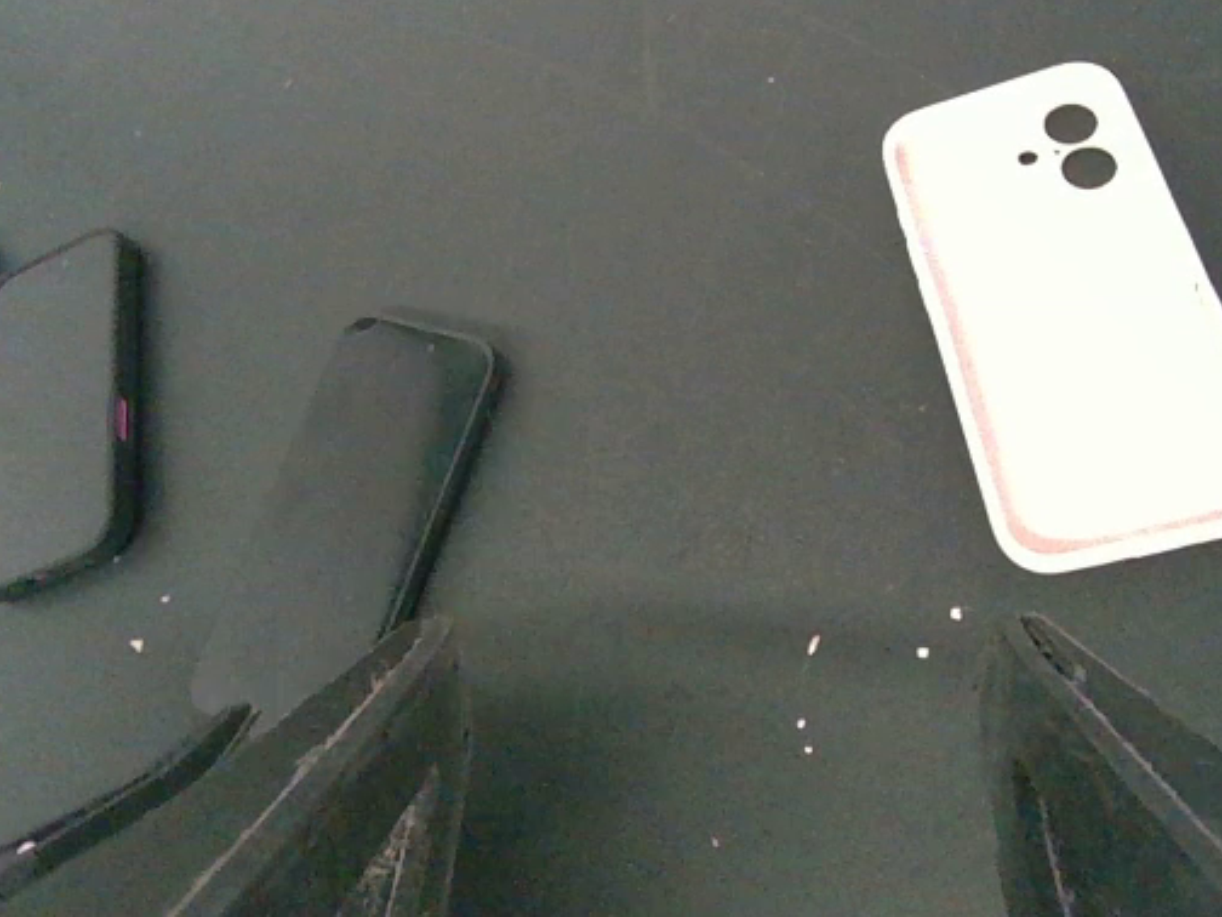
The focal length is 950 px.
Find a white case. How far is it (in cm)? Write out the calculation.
Position in the image: (1082, 350)
Endpoints: (944, 366), (1207, 281)
Apparent size = √((1207 - 944)² + (366 - 281)²) = 276 px
Physical size ≈ 7.7 cm
Distance from the camera = focal length × physical size / apparent size = 950 × 7.7 / 276 = 26.5 cm
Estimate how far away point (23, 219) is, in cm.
45.2
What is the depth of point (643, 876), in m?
0.258
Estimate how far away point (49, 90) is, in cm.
48.7
